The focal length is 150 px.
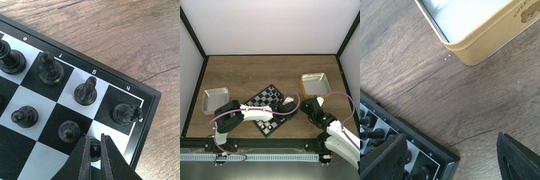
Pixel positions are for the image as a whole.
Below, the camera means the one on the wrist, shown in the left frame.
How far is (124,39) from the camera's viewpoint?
15.1cm

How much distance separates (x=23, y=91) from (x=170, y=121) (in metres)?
0.135

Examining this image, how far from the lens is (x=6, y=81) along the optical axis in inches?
4.51

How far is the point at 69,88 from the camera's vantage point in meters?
0.119

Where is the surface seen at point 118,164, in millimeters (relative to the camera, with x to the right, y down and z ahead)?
(11, 30, 58)

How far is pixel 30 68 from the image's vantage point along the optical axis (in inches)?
4.65

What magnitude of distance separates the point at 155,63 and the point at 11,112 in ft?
0.457

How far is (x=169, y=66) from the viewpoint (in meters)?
0.151

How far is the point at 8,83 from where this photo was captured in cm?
11.4

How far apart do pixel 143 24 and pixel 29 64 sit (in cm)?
12.4

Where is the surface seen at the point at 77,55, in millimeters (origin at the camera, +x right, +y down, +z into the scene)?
(-11, -29, 125)

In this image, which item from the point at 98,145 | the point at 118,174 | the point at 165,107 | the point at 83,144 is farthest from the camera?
the point at 165,107

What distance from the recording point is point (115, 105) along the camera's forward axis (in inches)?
4.72

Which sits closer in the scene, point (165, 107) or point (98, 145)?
point (98, 145)

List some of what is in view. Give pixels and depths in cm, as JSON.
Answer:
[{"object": "knight", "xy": [86, 91], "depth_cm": 9.9}, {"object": "bishop", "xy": [49, 69], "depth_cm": 10.0}, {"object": "black rook", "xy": [124, 113], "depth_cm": 9.9}, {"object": "black pawn", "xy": [95, 149], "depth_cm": 10.0}]

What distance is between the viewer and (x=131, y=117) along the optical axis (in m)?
0.094

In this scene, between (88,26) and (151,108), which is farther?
(88,26)

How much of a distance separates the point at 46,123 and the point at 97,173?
54 mm
